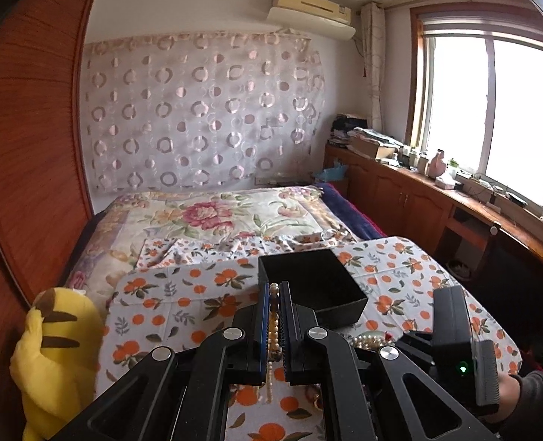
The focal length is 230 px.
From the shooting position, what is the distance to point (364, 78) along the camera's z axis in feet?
6.394

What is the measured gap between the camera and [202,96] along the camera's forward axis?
1.737 metres

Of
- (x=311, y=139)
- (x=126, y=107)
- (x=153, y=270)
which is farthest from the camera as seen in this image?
(x=311, y=139)

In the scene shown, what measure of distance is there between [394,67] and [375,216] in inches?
59.39

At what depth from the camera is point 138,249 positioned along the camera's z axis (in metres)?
0.834

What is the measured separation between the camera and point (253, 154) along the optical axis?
7.036 feet

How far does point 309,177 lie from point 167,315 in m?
2.222

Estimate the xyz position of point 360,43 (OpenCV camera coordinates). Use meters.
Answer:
(0.940, -1.921, 1.791)

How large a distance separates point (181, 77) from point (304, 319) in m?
2.127

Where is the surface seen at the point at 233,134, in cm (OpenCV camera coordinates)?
(-34.7, -79.5, 199.7)

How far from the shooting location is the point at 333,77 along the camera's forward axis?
1.982m

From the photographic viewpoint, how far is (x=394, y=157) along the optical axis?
171.9cm

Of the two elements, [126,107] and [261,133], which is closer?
[126,107]

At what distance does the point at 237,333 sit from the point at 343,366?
4.0cm

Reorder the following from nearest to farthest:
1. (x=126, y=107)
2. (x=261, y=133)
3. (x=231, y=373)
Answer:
(x=231, y=373) → (x=126, y=107) → (x=261, y=133)

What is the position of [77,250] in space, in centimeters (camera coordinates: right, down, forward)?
(-86.9, 11.9, 75.0)

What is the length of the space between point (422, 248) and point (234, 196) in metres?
1.307

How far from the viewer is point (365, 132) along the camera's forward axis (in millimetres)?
1763

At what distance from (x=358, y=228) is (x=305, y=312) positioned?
114.2cm

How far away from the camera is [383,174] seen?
1.633 meters

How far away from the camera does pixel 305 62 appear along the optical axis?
1834 mm

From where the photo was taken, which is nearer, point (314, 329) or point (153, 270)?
point (314, 329)

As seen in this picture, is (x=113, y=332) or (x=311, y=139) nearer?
(x=113, y=332)
